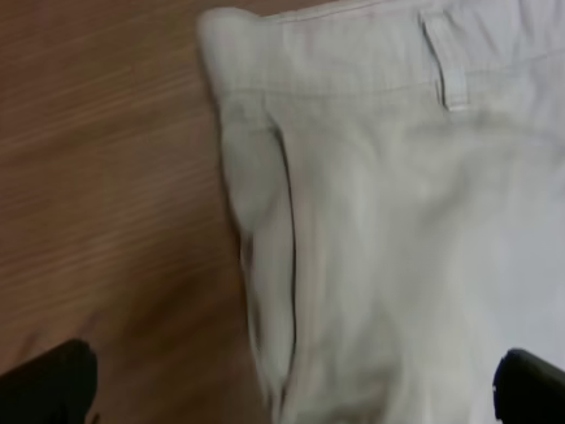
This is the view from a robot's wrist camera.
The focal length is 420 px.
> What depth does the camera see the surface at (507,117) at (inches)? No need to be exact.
About 9 inches
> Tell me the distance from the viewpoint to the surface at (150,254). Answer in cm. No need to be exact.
About 22 centimetres
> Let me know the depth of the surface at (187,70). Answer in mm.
About 226 millimetres
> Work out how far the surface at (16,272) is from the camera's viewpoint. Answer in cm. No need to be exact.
About 22 centimetres
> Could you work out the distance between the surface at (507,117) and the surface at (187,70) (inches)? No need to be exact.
About 7 inches
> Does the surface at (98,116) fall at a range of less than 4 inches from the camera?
No
